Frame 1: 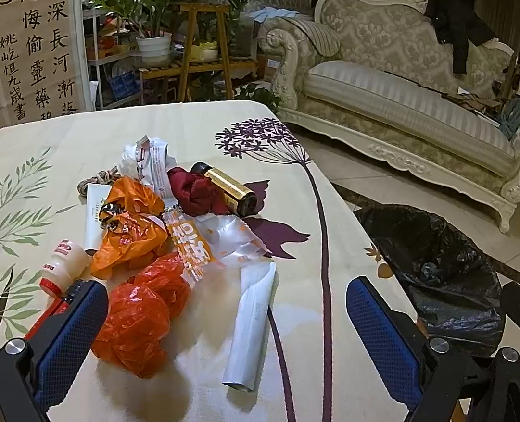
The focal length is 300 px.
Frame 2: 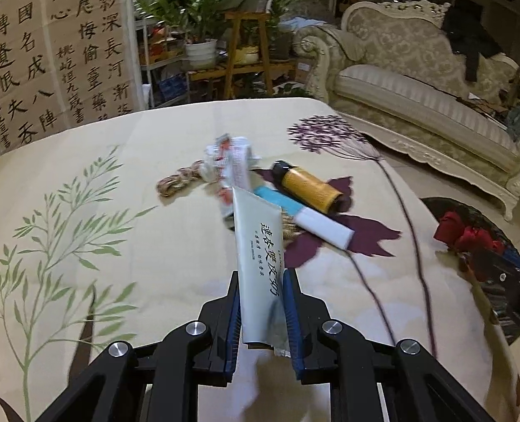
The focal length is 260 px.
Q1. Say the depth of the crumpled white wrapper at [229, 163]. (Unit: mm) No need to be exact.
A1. 208

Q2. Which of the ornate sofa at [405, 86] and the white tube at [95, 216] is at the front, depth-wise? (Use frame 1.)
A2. white tube

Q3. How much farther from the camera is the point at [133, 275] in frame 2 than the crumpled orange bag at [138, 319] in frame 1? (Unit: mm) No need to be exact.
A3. 38

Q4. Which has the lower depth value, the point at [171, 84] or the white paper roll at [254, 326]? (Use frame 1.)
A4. white paper roll at [254, 326]

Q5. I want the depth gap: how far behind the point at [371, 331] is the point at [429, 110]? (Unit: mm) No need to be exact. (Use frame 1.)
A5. 1156

